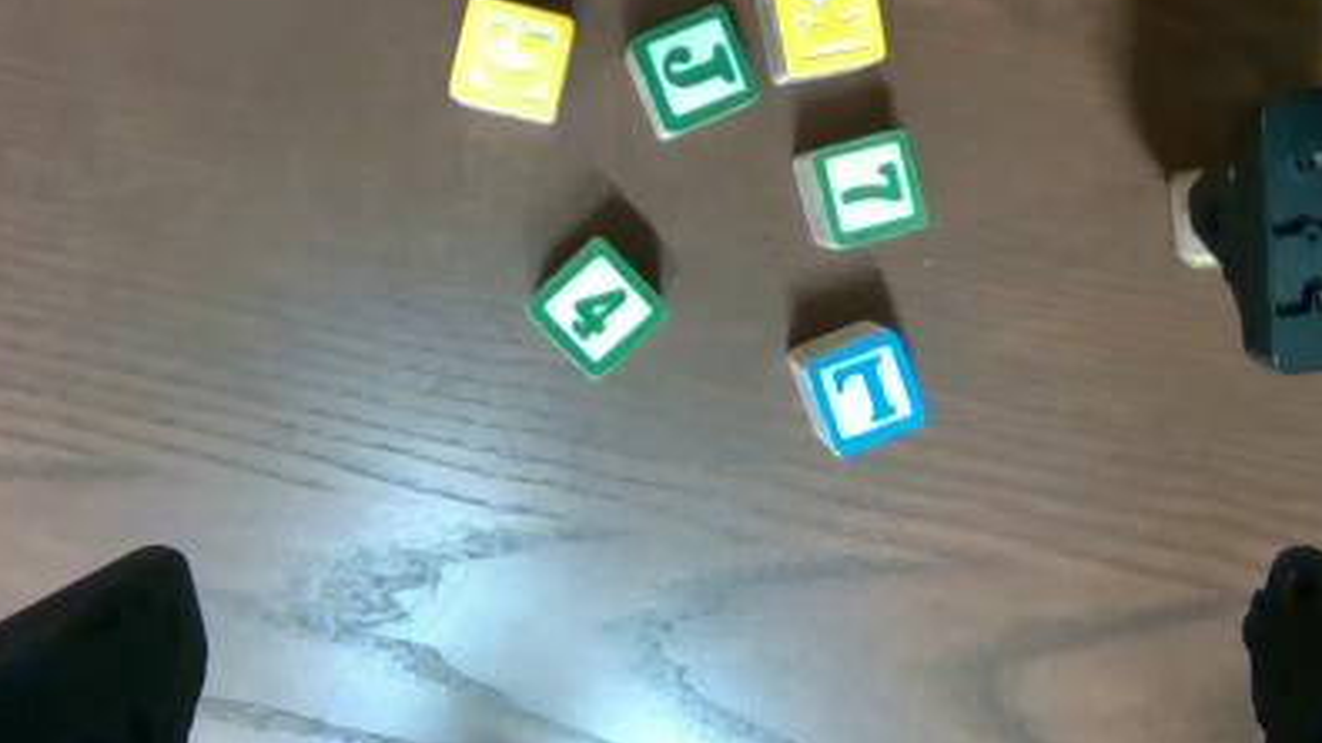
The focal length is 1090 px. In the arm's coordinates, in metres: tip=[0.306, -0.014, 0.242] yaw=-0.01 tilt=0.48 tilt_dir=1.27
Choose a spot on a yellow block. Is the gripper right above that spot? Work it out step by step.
Yellow block: pixel (513, 45)
Going straight down, the gripper lands at: (602, 344)
Error right in the picture ≈ -0.026 m
Error up in the picture ≈ 0.085 m
Picture right, in the arm's axes = (cos(yaw), sin(yaw)) = (cos(-0.01), sin(-0.01)) = (1.000, -0.010)
Picture up, in the arm's axes = (-sin(yaw), cos(yaw)) = (0.010, 1.000)
Move = error right × picture right + error up × picture up = -0.026 × (1.000, -0.010) + 0.085 × (0.010, 1.000) = (-0.025, 0.085) m
Goal = tip + move = (0.306, -0.014) + (-0.025, 0.085) = (0.281, 0.071) m
Distance to move = √((-0.025)² + 0.085²) = 0.089 m
Lined up (within 0.02 m)? 0.089 ≥ 0.02, so no
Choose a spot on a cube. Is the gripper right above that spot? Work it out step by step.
Cube: pixel (691, 71)
Going straight down, the gripper lands at: (602, 344)
Error right in the picture ≈ 0.025 m
Error up in the picture ≈ 0.078 m
Picture right, in the arm's axes = (cos(yaw), sin(yaw)) = (cos(-0.01), sin(-0.01)) = (1.000, -0.010)
Picture up, in the arm's axes = (-sin(yaw), cos(yaw)) = (0.010, 1.000)
Move = error right × picture right + error up × picture up = 0.025 × (1.000, -0.010) + 0.078 × (0.010, 1.000) = (0.026, 0.078) m
Goal = tip + move = (0.306, -0.014) + (0.026, 0.078) = (0.332, 0.064) m
Distance to move = √(0.026² + 0.078²) = 0.082 m
Lined up (within 0.02 m)? 0.082 ≥ 0.02, so no
